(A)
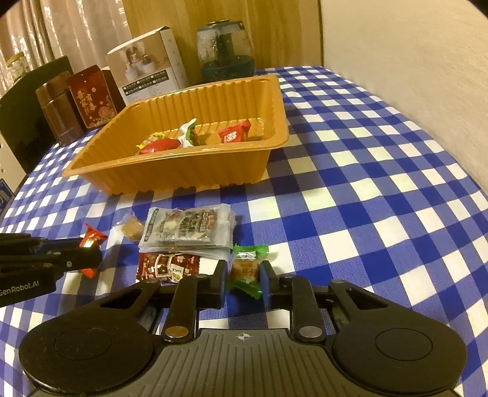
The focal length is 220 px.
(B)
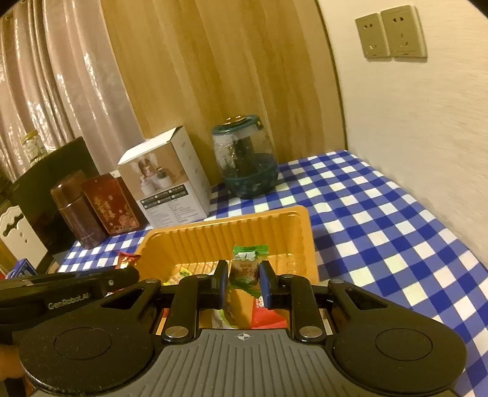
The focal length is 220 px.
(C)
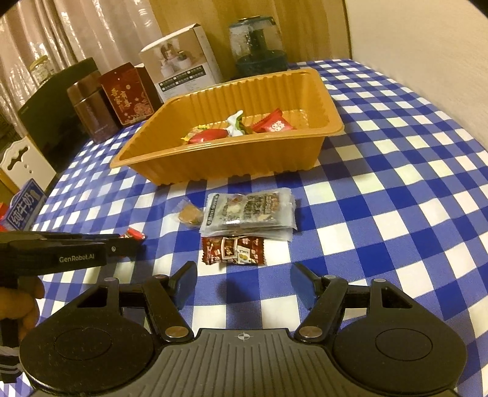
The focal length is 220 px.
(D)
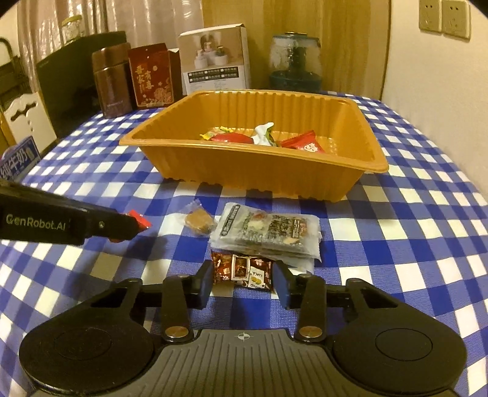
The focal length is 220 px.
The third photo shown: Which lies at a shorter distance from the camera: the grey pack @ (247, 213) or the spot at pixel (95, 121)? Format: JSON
{"result": "grey pack @ (247, 213)"}
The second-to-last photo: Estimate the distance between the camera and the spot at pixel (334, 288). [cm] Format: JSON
{"result_cm": 8.1}
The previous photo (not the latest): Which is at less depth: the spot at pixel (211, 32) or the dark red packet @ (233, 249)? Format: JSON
{"result": "dark red packet @ (233, 249)"}
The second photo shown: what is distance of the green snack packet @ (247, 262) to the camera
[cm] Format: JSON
{"result_cm": 13.5}
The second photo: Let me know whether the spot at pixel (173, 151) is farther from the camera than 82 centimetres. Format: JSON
{"result": false}
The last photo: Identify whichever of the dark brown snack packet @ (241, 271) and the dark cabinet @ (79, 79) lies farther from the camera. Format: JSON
{"result": "dark cabinet"}
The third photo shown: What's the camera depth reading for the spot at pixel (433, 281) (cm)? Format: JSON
{"result_cm": 12.7}
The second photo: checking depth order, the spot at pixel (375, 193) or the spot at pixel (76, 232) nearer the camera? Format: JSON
{"result": "spot at pixel (375, 193)"}
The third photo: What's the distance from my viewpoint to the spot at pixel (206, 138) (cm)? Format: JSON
{"result_cm": 29.8}
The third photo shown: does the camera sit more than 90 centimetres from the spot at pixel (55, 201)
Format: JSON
{"result": false}
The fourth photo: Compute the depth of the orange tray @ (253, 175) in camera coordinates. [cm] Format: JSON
{"result_cm": 22.7}
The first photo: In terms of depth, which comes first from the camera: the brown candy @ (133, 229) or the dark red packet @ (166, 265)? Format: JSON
{"result": "dark red packet"}
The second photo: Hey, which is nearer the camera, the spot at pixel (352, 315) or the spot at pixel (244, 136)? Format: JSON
{"result": "spot at pixel (352, 315)"}
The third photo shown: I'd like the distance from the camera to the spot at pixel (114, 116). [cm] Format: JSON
{"result_cm": 52.0}
